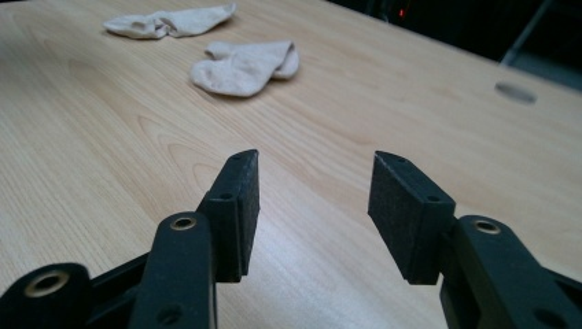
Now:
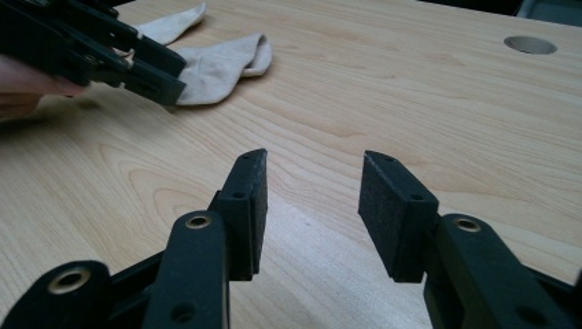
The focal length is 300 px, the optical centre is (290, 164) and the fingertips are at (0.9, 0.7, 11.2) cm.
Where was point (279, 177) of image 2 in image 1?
[305, 169]
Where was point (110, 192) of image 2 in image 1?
[151, 160]
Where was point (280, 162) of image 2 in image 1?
[306, 157]
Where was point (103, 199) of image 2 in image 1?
[145, 165]
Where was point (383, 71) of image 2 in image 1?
[394, 94]
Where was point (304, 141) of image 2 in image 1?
[326, 142]
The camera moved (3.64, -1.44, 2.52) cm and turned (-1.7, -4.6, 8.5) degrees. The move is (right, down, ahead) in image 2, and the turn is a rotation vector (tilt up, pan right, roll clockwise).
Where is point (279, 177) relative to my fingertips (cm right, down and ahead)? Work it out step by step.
Same point in image 1: (305, 169)
Lens distortion: small
Corrected for the turn = (305, 169) rotated by (1.7, 4.6, -8.5) degrees = (329, 156)
Shift in x = 329 − 279 = 50 px
Pixels from centre = 329 − 290 = 39 px
Depth = (focal length × move right − pixels from centre × move ahead) ÷ shift = (300 × 3.64 − 39 × 2.52) ÷ 50 = (1092 − 98.28) ÷ 50 = 993.72 ÷ 50 = 19.9 cm
Right of the camera = (x − centre x) × depth ÷ focal length = (279 − 290) × 19.9 ÷ 300 = -0.7 cm
Down from the camera = (y − centre y) × depth ÷ focal length = (177 − 164) × 19.9 ÷ 300 = 0.9 cm
From the fingertips = (right, down, depth) − fingertips = (-0.7, 0.9, 19.9) − (0.9, 0.7, 11.2) = (-1.6, 0.2, 8.7) cm
Is that point where the fingertips would close? no
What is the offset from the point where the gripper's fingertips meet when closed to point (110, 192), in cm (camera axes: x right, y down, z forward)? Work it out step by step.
Same point in image 1: (151, 160)
Lens distortion: small
Corrected for the turn = (151, 160) rotated by (1.7, 4.6, -8.5) degrees = (179, 170)
Shift in x = 179 − 110 = 69 px
Pixels from centre = 179 − 290 = -111 px
Depth = (focal length × move right − pixels from centre × move ahead) ÷ shift = (300 × 3.64 − (-111) × 2.52) ÷ 69 = (1092 − (-279.72)) ÷ 69 = 1371.72 ÷ 69 = 19.9 cm
Right of the camera ≈ -12.1 cm
Down from the camera ≈ 1.9 cm
From the fingertips = (right, down, depth) − fingertips = (-12.1, 1.9, 19.9) − (0.9, 0.7, 11.2) = (-13.0, 1.2, 8.7) cm
Is that point where the fingertips would close? no
